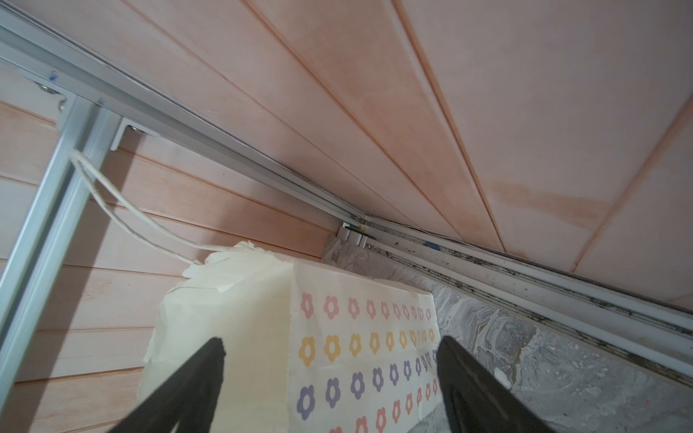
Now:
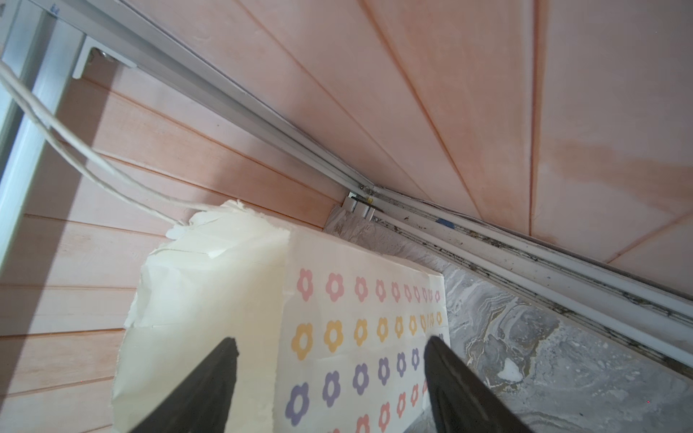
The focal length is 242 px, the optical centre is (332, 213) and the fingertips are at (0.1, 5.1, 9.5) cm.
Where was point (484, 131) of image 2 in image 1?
[440, 175]
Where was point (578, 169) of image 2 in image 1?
[513, 200]
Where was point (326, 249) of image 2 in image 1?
[323, 277]
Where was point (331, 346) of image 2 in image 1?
[330, 357]
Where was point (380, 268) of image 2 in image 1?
[370, 290]
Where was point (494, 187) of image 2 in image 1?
[462, 214]
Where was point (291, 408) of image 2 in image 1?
[301, 405]
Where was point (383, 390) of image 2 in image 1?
[378, 396]
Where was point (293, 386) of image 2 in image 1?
[301, 387]
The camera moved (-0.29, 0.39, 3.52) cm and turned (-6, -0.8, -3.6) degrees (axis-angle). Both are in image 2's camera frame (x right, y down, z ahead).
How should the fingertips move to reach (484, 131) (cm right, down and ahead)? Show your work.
Same point in image 1: (440, 175)
Lens distortion: small
Corrected for the turn = (440, 175) rotated by (6, 0.8, 3.6) degrees = (449, 155)
Shift in x = 449 - 484 = -35 px
Pixels from centre = 449 - 332 = 117 px
Depth = (focal length · move right - pixels from centre · move ahead) / shift = (242 · (-0.29) - 117 · 3.52) / (-35) = (-70.18 - 411.84) / (-35) = -482.02 / (-35) = 13.8 cm
Right of the camera ≈ 8.7 cm
Down from the camera ≈ -4.4 cm
Offset = (right, down, depth) - fingertips = (8.7, -4.4, 13.8) - (0.1, 5.1, 9.5) = (8.6, -9.5, 4.3) cm
Would closing now pinch that exact spot? no
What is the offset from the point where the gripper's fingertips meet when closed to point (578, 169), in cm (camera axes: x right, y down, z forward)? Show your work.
Same point in image 1: (513, 200)
Lens distortion: small
Corrected for the turn = (513, 200) rotated by (6, 0.8, 3.6) degrees = (521, 186)
Shift in x = 521 - 578 = -57 px
Pixels from centre = 521 - 332 = 189 px
Depth = (focal length · move right - pixels from centre · move ahead) / shift = (242 · (-0.29) - 189 · 3.52) / (-57) = (-70.18 - 665.28) / (-57) = -735.46 / (-57) = 12.9 cm
Right of the camera ≈ 13.2 cm
Down from the camera ≈ -2.2 cm
Offset = (right, down, depth) - fingertips = (13.2, -2.2, 12.9) - (0.1, 5.1, 9.5) = (13.1, -7.3, 3.4) cm
Would closing now pinch that exact spot? no
